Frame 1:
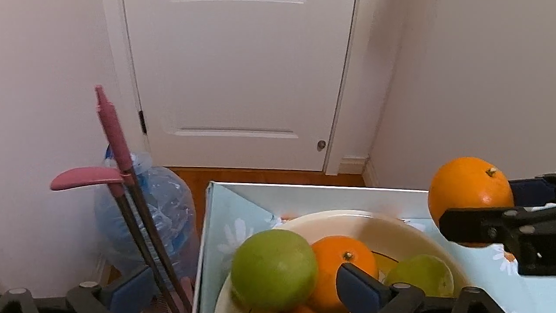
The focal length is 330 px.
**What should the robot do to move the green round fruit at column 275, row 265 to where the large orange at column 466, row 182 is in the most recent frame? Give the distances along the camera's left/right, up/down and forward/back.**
10.6 centimetres to the right, 4.6 centimetres up and 2.7 centimetres back.

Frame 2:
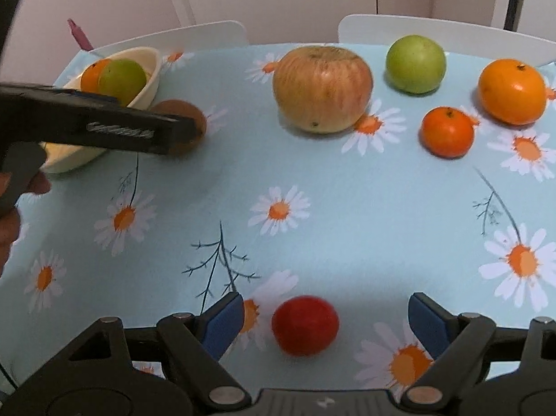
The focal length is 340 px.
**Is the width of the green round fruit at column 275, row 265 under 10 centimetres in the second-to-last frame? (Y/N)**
Y.

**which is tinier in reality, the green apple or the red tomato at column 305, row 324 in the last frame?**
The red tomato.

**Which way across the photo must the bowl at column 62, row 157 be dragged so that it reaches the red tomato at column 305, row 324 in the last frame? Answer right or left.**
Right.

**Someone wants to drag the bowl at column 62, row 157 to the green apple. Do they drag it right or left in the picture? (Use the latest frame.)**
Right.

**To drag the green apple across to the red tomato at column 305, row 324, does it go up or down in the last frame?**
Down.

